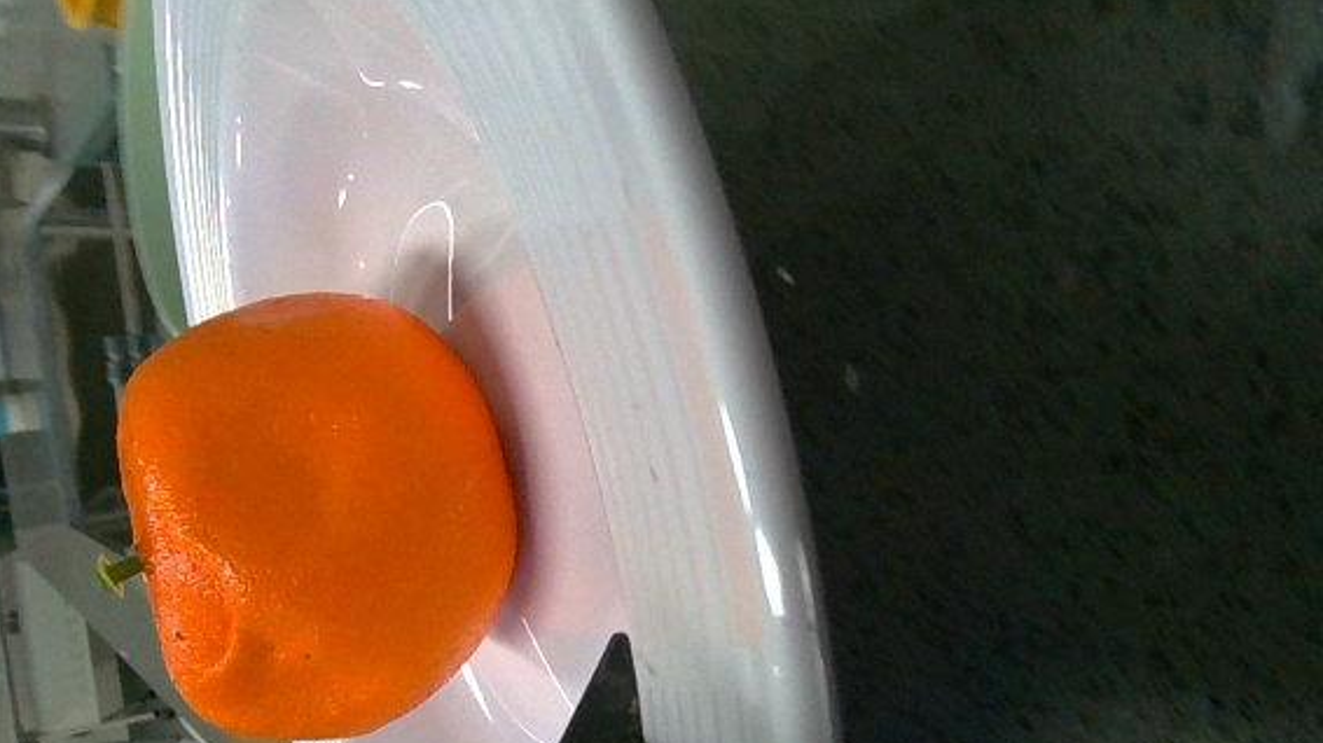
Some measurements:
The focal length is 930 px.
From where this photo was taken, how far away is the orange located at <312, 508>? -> Approx. 5.0in
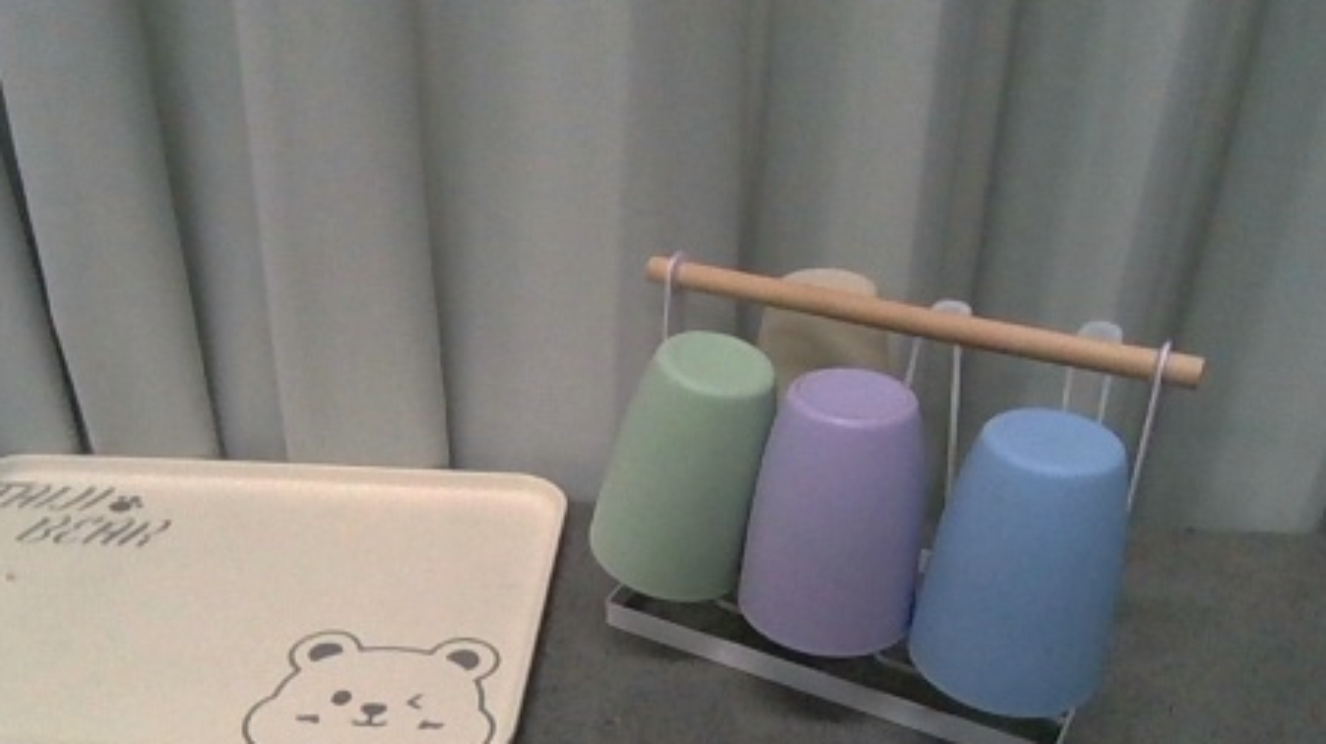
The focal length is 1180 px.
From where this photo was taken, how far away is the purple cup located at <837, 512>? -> Approx. 18.6in
